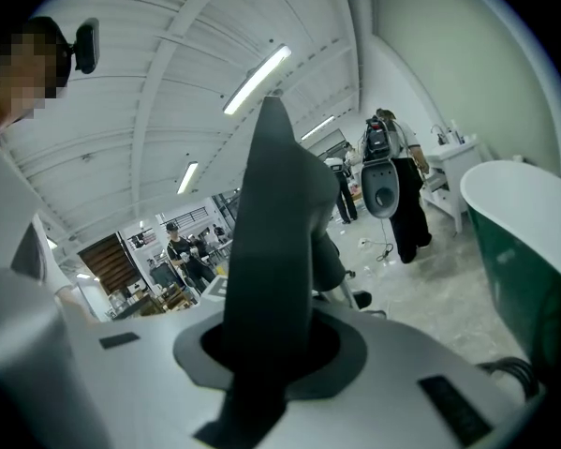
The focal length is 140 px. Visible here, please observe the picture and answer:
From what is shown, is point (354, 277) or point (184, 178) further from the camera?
point (184, 178)

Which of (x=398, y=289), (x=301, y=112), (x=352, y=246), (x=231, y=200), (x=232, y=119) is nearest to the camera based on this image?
(x=398, y=289)

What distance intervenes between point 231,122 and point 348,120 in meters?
3.723

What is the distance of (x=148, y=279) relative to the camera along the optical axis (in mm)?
2642

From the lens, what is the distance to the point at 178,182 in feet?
10.113

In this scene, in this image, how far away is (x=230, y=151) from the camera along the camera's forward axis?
3213mm

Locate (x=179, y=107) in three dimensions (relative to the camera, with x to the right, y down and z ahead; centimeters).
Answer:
(-133.1, -156.8, 129.8)

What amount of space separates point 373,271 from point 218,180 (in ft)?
14.853

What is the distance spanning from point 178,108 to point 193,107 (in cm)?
22.0

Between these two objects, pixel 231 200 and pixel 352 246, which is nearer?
pixel 352 246

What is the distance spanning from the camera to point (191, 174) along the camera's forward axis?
8.484 feet

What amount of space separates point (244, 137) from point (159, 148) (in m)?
1.874

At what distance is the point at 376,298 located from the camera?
0.954m

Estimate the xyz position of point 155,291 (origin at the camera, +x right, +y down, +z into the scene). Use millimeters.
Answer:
(-2947, 1596, 2495)

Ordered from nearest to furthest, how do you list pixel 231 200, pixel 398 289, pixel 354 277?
pixel 398 289 → pixel 354 277 → pixel 231 200

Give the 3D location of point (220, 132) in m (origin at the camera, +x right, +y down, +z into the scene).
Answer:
(-1.182, -1.837, 2.390)

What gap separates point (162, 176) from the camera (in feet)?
7.994

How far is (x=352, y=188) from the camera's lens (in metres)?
3.001

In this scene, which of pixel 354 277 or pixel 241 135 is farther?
pixel 241 135

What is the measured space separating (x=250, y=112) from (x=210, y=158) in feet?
5.012

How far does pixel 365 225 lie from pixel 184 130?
11.108 ft

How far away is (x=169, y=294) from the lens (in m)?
2.657

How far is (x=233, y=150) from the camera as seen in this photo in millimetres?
3267
